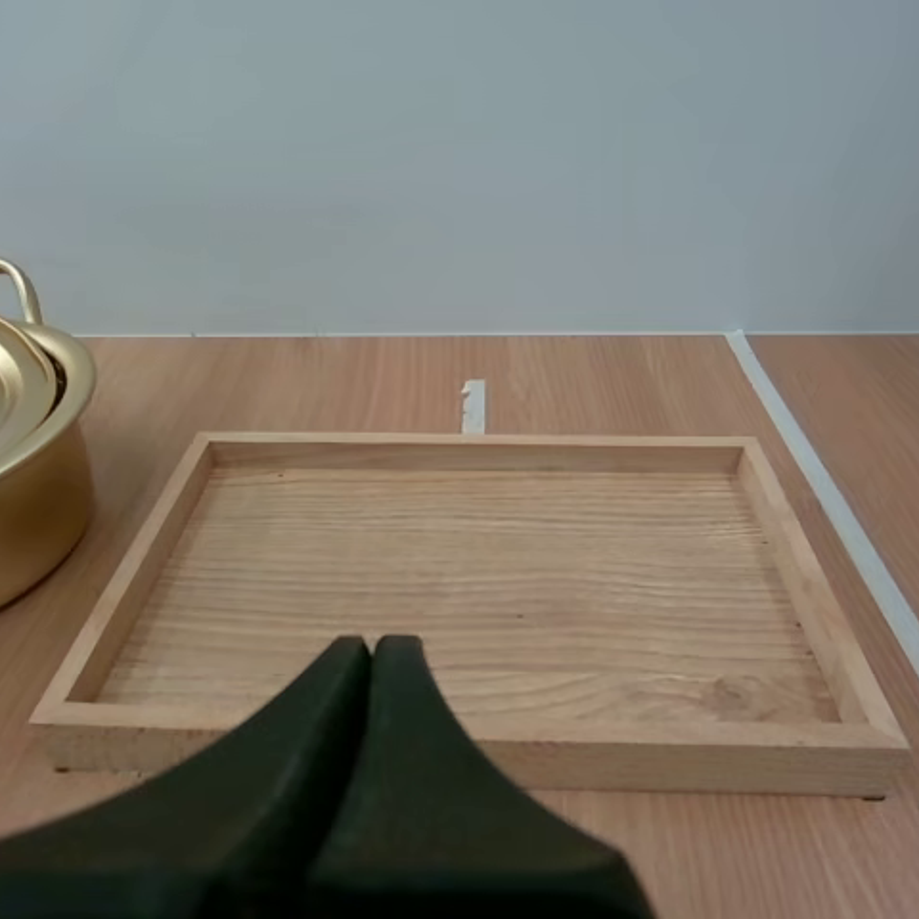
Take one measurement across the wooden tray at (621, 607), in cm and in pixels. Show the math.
Actual size ≈ 26.0 cm
Edge pixels: (101, 600), (845, 618)
Size in pixels = sqrt((845 - 101)^2 + (618 - 600)^2) = 744 px
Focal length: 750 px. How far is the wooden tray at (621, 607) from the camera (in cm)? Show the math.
Distance from the camera = focal length * actual size / size in pixels = 750 * 26.0 / 744 = 26.2 cm
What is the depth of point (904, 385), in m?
0.41
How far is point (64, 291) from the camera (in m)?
0.47
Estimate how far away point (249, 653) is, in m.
0.26
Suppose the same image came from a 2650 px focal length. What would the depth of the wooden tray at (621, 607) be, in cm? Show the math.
Distance from the camera = focal length * actual size / size in pixels = 2650 * 26.0 / 744 = 92.6 cm
